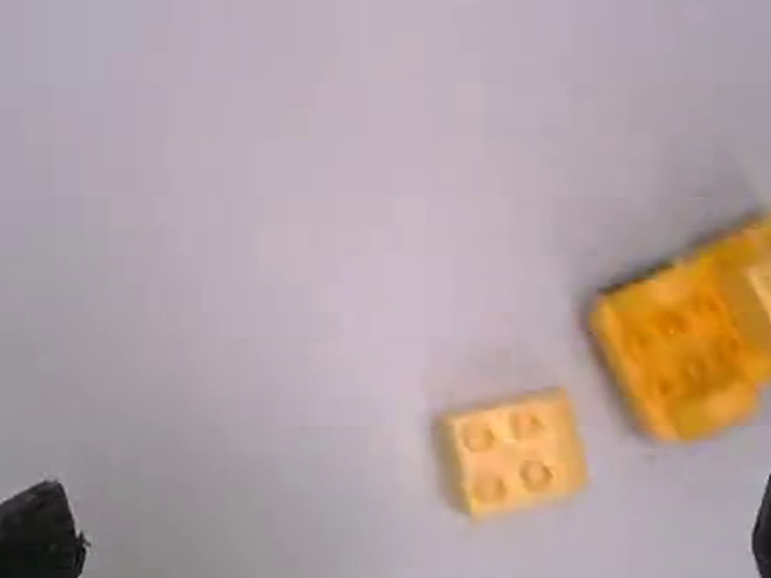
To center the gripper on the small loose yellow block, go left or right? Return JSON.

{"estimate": "right"}

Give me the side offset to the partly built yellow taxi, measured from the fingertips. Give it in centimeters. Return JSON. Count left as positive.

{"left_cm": -9.4}

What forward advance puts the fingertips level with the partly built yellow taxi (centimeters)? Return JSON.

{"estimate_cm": 13.4}

